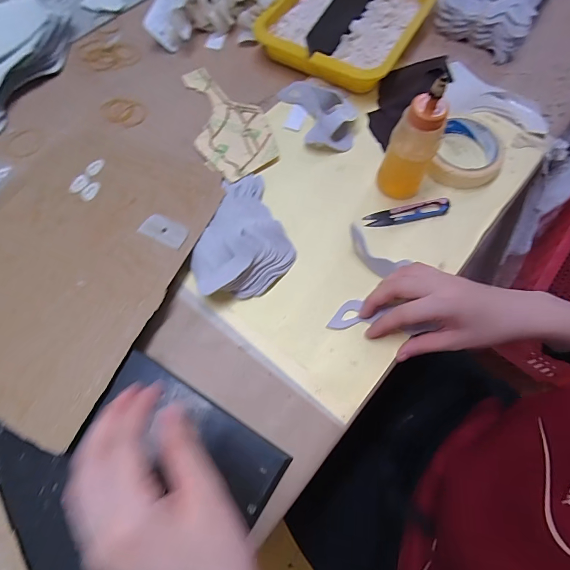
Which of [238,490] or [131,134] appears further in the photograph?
[131,134]

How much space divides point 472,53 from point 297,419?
1.864 ft

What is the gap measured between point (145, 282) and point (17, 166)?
24.2 centimetres

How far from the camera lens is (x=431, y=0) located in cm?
52.3

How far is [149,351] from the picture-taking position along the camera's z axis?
1.158 feet

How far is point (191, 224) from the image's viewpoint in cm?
38.8

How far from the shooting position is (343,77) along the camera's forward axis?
463 millimetres

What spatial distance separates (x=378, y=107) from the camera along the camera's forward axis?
0.478 m

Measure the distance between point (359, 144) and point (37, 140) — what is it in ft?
1.348

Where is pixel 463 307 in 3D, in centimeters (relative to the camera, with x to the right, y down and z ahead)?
(16.0, 2.0, 31.4)

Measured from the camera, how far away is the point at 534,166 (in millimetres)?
440

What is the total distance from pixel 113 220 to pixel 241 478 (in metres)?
0.293

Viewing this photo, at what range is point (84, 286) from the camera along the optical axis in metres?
0.351

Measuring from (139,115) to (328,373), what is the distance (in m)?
0.409

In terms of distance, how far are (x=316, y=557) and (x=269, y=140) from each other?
0.540m

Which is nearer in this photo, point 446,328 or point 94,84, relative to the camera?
point 446,328

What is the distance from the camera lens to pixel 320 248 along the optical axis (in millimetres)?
399

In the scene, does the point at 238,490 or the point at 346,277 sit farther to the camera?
the point at 346,277

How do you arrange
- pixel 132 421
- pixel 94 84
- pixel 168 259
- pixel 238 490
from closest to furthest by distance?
pixel 132 421 < pixel 238 490 < pixel 168 259 < pixel 94 84

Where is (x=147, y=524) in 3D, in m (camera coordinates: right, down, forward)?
(-0.069, 0.119, 0.175)

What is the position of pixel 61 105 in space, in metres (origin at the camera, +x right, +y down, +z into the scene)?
(-0.302, -0.242, 0.475)

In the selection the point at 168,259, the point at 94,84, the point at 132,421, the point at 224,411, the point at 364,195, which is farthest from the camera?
the point at 94,84

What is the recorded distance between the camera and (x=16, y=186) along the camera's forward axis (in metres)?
0.410
